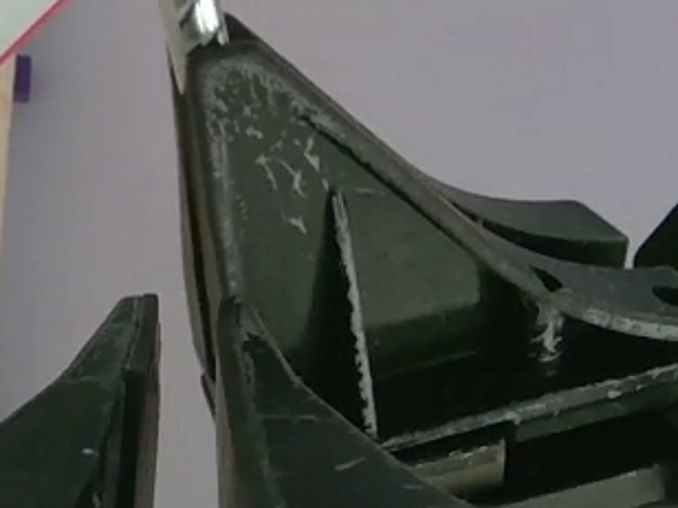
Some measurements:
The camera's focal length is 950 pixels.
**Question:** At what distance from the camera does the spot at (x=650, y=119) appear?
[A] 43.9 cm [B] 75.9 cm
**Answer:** B

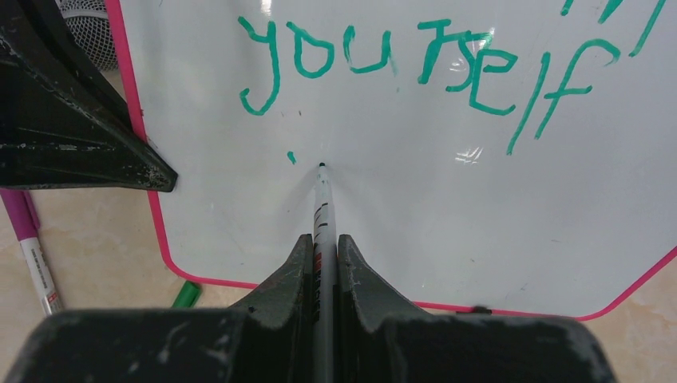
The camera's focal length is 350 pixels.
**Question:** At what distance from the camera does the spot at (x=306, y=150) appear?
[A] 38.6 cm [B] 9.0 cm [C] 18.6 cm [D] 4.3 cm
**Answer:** C

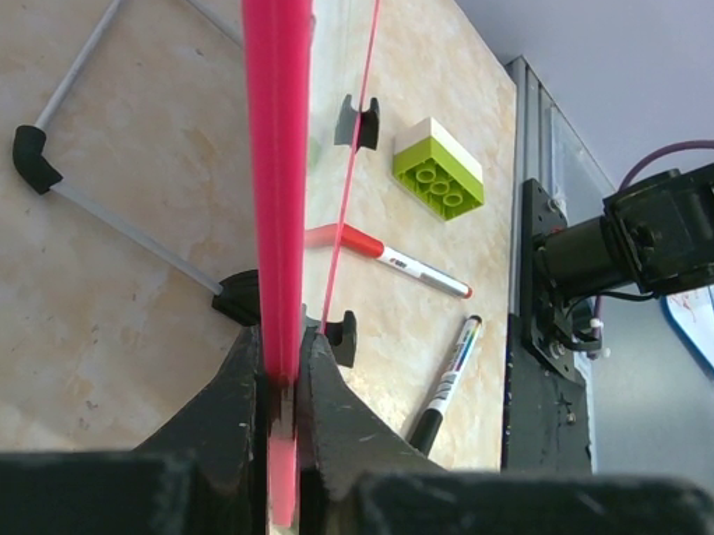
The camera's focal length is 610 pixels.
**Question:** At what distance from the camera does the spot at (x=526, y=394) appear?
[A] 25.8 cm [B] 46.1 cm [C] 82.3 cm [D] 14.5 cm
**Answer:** B

